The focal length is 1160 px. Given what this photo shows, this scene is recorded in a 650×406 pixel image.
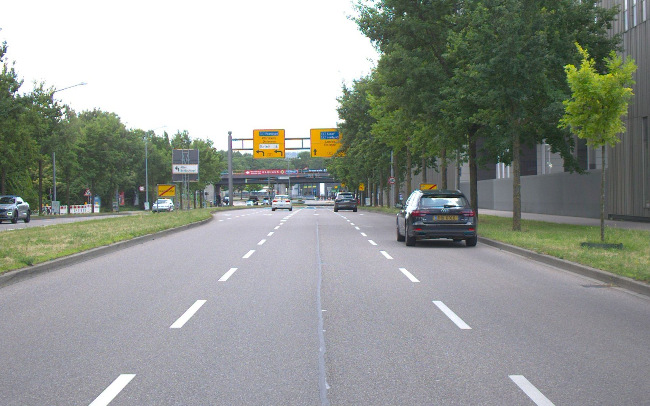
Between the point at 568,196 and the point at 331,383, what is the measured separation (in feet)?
176

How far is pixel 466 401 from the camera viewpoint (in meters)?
8.06

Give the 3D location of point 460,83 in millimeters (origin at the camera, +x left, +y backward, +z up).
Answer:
(-4983, -42028, 4172)

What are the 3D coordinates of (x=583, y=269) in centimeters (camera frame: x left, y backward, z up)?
(-460, -2050, -123)

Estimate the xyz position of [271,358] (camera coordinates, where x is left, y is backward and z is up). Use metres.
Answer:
(0.44, -10.06, -1.38)

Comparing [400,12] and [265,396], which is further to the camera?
[400,12]

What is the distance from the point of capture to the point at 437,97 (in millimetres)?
41736

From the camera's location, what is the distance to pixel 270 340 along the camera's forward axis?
11.1 meters

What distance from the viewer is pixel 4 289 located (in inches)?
639

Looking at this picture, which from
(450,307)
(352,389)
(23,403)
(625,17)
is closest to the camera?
(23,403)

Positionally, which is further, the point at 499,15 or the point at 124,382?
the point at 499,15

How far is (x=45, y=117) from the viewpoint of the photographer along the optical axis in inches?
3011

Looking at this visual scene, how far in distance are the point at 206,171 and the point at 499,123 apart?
33.6 meters

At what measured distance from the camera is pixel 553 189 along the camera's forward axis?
214ft

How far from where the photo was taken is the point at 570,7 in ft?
117

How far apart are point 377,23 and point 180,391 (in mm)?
35667

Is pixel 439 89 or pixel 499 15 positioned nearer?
pixel 499 15

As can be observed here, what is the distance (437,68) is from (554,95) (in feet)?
25.5

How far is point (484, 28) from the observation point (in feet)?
119

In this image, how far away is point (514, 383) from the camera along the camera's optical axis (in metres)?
8.98

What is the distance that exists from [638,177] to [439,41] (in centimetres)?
1058

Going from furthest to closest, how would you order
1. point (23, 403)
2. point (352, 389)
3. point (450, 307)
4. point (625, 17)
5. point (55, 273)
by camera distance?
point (625, 17) > point (55, 273) > point (450, 307) > point (352, 389) > point (23, 403)

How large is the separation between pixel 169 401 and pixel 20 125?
6946cm
